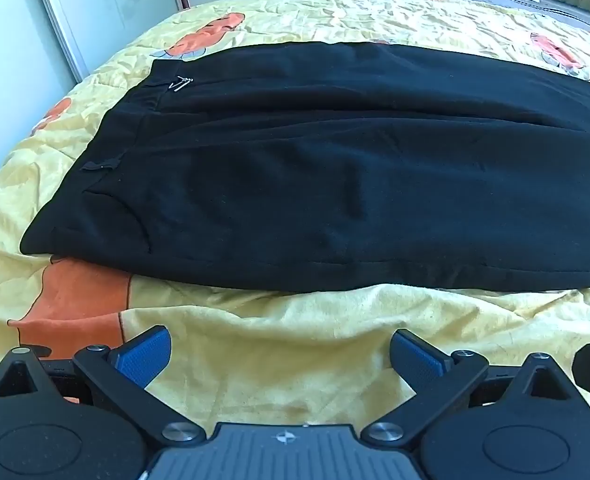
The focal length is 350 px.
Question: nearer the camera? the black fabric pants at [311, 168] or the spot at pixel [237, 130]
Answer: the black fabric pants at [311, 168]

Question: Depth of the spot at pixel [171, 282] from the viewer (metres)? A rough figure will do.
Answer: approx. 0.19 metres

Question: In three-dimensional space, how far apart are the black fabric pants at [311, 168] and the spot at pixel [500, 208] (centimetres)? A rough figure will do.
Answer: approx. 13 centimetres

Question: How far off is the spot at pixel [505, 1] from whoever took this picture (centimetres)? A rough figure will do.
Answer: approx. 78 centimetres

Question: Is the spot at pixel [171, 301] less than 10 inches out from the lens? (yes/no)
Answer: yes

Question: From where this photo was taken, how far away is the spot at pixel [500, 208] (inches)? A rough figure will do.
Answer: approx. 8 inches

